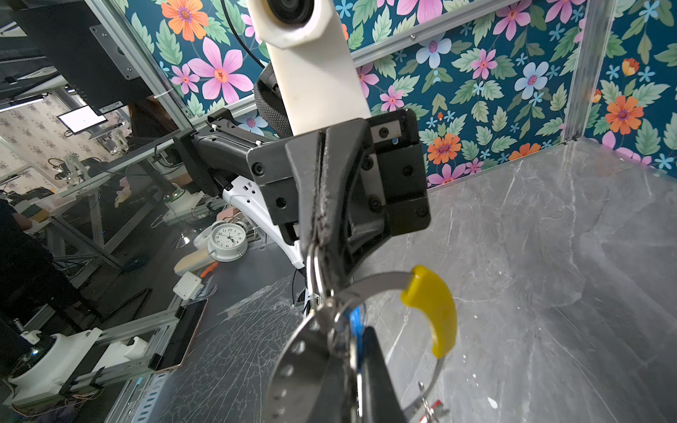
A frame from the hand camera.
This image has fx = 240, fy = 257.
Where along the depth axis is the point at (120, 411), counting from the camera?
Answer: approx. 525mm
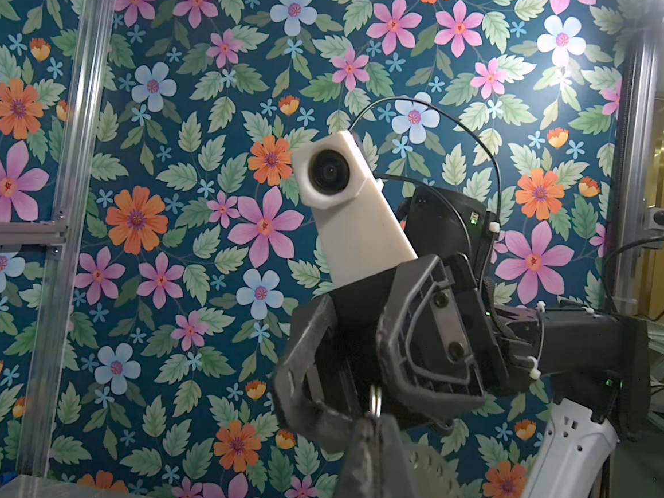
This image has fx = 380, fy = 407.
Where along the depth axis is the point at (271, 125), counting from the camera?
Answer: approx. 736mm
